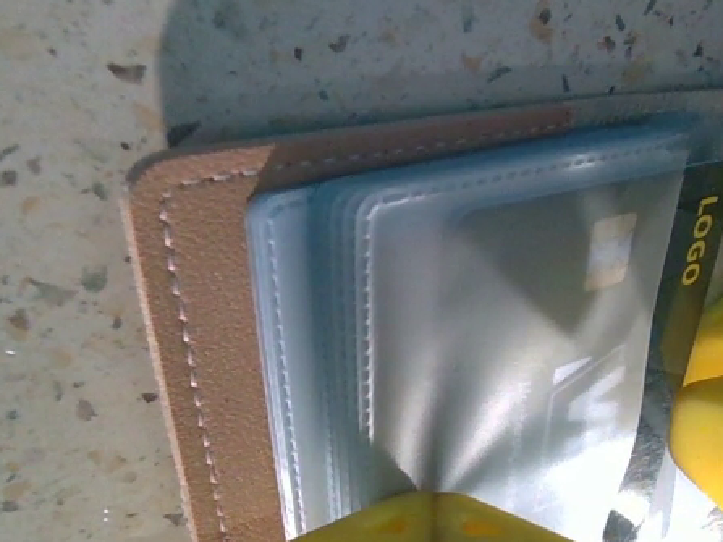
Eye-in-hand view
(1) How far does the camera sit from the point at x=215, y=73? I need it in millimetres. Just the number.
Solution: 68
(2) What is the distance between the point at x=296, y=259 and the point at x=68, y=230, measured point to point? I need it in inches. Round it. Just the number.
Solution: 1
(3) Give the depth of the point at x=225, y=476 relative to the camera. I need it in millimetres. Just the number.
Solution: 83
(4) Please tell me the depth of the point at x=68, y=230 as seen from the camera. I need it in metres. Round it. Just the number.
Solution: 0.07
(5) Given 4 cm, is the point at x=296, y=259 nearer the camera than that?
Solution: No.
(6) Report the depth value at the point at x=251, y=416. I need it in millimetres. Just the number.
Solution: 81
